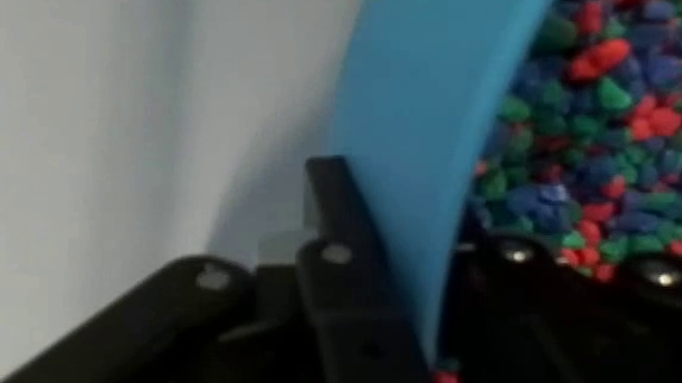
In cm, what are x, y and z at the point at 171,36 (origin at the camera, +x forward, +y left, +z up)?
(21.4, 4.2, 3.9)

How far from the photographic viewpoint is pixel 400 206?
0.444 ft

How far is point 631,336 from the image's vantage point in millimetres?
108

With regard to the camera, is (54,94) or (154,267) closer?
(54,94)

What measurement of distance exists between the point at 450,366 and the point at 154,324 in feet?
0.174

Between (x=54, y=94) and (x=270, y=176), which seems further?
(x=270, y=176)

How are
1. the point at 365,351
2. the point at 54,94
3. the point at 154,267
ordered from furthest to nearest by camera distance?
the point at 154,267, the point at 54,94, the point at 365,351

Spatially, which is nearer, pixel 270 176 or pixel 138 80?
pixel 138 80

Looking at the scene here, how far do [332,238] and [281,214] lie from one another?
134mm

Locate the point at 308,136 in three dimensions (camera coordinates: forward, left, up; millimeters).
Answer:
(261, 10, 17)

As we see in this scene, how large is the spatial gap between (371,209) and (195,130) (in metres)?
0.099

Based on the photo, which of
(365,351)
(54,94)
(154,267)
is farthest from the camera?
(154,267)

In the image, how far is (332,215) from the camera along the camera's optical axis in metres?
0.142

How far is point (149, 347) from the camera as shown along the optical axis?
10.5 cm

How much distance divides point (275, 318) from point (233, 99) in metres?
0.123

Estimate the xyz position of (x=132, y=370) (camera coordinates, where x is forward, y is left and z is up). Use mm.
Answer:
(100, 24, -21)

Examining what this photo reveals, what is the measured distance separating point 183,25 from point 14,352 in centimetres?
9.6

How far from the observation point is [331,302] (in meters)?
0.112

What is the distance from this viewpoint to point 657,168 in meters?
0.226

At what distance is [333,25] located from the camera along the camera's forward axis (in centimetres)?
24.9

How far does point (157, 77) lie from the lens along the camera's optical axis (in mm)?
217

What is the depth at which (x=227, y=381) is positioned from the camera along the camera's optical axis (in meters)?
0.122

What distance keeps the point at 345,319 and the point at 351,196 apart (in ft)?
0.154
